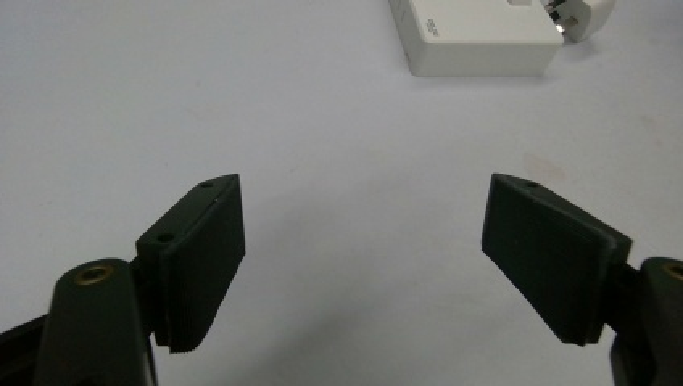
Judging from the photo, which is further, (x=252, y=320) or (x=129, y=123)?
(x=129, y=123)

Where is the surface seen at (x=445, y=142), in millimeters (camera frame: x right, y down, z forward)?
(56, -27, 187)

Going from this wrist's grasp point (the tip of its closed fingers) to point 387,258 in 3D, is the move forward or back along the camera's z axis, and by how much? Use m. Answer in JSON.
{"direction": "forward", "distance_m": 0.039}

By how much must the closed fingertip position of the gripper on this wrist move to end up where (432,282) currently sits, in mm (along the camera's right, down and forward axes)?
(28, 31, 35)

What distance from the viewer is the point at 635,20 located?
256mm

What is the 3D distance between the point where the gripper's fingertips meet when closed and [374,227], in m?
0.047

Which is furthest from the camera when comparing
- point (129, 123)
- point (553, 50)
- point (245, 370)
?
point (553, 50)

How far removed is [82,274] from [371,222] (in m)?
0.114

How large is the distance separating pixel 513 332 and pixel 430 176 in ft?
0.255

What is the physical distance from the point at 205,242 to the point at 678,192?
0.230 meters

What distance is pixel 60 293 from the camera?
0.198 ft

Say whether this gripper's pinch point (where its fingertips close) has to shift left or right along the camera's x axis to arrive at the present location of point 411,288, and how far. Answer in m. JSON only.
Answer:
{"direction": "right", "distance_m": 0.019}

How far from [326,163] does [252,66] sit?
0.267ft

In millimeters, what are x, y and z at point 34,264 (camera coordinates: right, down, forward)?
(-124, 29, 140)

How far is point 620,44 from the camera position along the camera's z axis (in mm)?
239

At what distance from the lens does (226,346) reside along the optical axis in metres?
0.129

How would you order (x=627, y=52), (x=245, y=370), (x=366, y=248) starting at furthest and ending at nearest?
(x=627, y=52)
(x=366, y=248)
(x=245, y=370)

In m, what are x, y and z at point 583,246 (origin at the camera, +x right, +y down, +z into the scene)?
(0.051, 0.011, 0.072)

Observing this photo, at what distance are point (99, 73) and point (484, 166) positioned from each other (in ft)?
0.715

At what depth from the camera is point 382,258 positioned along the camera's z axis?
151mm

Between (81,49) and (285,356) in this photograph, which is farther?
(81,49)

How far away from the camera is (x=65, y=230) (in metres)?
0.148

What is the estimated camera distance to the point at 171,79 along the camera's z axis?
197 mm

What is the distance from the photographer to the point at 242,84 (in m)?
0.198

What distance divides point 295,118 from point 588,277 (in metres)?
0.151

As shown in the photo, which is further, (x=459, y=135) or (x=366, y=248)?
(x=459, y=135)

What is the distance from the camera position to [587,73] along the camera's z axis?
8.69 inches
